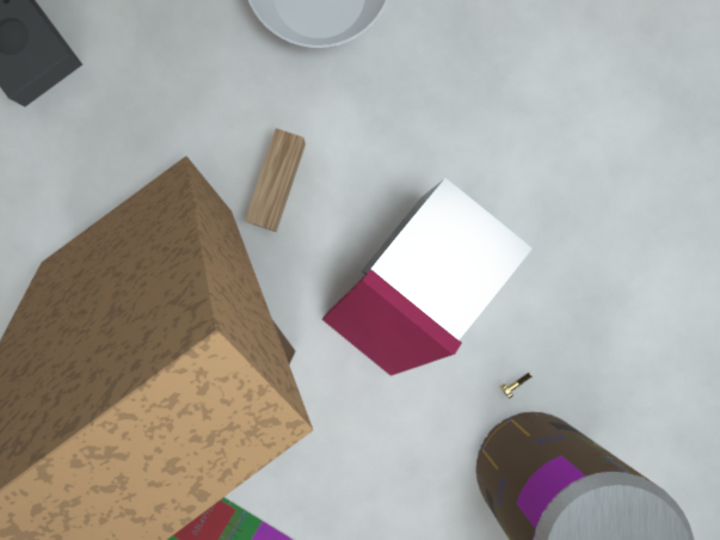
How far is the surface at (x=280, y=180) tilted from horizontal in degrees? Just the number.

0

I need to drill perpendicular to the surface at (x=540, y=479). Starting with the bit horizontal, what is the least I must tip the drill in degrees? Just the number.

0

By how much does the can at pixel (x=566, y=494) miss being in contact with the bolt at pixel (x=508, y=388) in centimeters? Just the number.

1.1

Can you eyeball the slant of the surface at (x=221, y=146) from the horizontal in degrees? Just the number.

0

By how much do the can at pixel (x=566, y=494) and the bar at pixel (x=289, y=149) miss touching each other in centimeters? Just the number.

18.8

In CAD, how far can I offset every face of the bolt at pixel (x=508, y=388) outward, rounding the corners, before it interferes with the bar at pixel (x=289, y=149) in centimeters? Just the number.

17.5

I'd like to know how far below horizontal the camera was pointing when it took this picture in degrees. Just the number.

87

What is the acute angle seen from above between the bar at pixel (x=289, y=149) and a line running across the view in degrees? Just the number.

72

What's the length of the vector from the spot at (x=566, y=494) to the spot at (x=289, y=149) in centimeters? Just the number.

23.6

